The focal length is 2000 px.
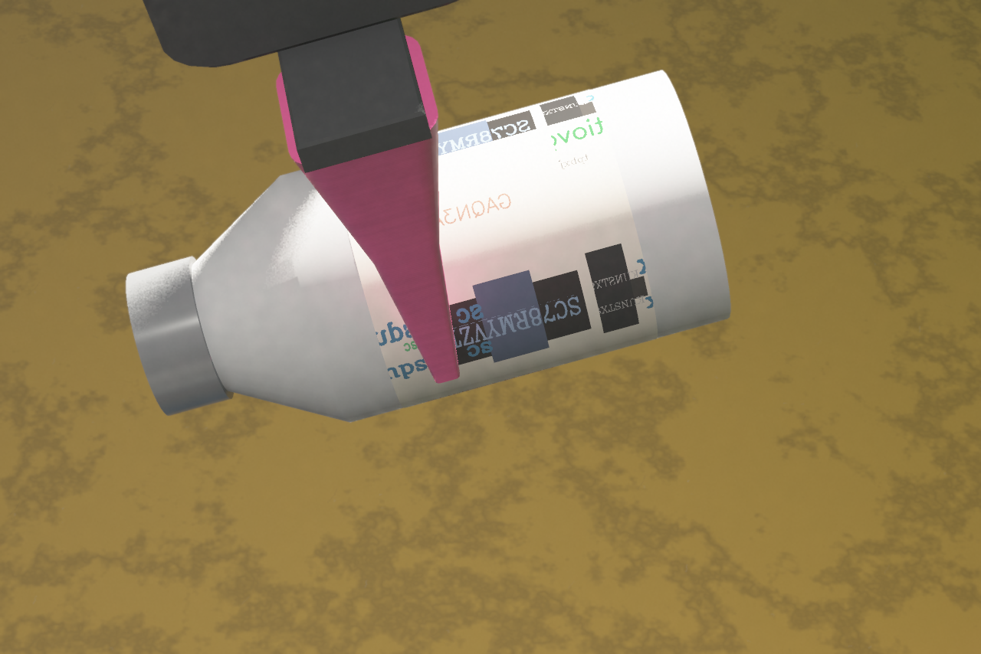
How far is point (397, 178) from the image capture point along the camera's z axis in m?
0.320

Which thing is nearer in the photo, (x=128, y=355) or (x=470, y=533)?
(x=470, y=533)

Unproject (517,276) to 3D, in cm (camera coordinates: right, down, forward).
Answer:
(0.5, -1.0, 38.0)

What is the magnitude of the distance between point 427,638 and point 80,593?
1.020ft

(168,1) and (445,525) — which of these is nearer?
(168,1)

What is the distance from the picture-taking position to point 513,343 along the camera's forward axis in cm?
38.7

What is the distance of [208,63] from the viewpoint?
0.315 meters

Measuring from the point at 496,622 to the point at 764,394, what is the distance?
0.392m

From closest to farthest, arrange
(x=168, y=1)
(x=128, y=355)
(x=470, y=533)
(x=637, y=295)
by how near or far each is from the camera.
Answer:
(x=168, y=1), (x=637, y=295), (x=470, y=533), (x=128, y=355)

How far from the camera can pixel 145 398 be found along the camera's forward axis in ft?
6.383

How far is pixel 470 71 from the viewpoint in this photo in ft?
7.643

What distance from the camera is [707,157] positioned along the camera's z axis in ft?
7.349

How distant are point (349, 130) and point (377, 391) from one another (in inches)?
3.79

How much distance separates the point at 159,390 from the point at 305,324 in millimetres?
35

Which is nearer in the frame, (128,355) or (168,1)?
(168,1)

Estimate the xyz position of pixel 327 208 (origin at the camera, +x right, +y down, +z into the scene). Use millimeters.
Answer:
(-31, -23, 384)

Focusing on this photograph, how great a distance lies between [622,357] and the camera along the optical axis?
201.4 cm

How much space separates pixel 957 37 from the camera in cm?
241.9

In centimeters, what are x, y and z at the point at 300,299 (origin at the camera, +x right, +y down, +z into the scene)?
(-3.6, -0.5, 37.9)

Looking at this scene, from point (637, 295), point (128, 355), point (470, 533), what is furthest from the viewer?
point (128, 355)

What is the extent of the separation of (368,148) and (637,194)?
8.6cm

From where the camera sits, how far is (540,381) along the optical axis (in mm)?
1985

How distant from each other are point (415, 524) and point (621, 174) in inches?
58.64
